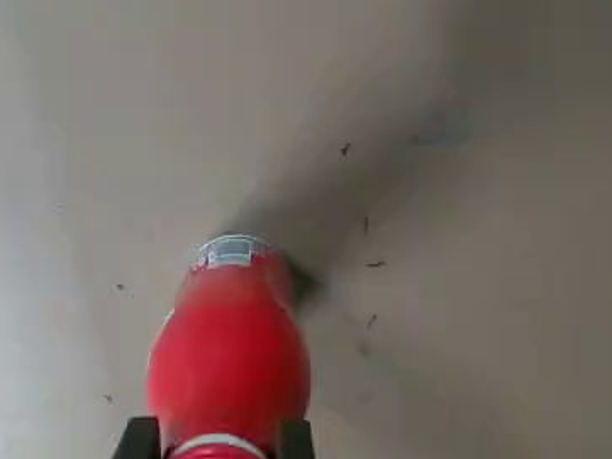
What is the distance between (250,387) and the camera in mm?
165

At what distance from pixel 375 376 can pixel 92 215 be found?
0.156m

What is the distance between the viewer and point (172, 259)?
30.4cm

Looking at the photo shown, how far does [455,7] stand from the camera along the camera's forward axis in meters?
0.294

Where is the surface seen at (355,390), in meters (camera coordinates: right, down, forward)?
(0.023, 0.079, 0.325)

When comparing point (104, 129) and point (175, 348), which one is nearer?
point (175, 348)

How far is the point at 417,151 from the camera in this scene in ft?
1.000

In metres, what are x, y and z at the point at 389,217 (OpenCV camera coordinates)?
(0.038, -0.006, 0.310)

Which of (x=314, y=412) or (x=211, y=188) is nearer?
(x=211, y=188)

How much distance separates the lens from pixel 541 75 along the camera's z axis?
0.995 feet

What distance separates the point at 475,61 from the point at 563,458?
0.203 metres

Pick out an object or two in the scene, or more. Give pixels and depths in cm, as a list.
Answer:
- cola [222,370]: 17.0 cm

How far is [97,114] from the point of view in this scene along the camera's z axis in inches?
11.37

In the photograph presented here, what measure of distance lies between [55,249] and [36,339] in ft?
0.149

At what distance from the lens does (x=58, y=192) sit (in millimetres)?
294

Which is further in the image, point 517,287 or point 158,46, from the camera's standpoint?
point 517,287

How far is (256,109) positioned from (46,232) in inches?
4.44

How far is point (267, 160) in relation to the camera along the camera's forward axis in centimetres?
29.9
